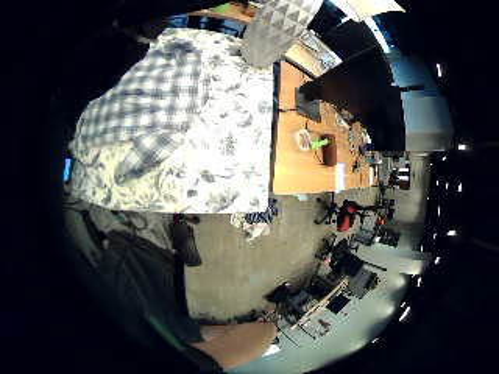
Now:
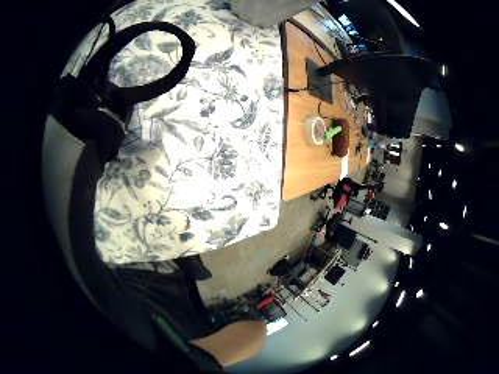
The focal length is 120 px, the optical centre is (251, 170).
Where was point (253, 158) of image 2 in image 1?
[248, 146]
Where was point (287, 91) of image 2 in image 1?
[278, 110]
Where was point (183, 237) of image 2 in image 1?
[189, 193]
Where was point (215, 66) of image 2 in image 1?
[229, 92]
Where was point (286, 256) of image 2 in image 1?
[286, 282]
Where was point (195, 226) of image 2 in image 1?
[201, 186]
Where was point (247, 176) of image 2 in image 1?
[243, 158]
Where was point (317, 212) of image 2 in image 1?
[322, 239]
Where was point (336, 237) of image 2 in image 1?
[341, 265]
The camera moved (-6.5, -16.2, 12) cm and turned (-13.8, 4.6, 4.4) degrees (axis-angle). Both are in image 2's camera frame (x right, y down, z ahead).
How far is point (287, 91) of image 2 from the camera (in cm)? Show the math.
Match in image 1: (278, 110)
Lens distortion: too large to triangulate
Estimated depth ≈ 37.6 cm
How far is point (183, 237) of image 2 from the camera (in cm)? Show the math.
Match in image 1: (189, 193)
Lens distortion: too large to triangulate
Estimated depth ≈ 24.7 cm
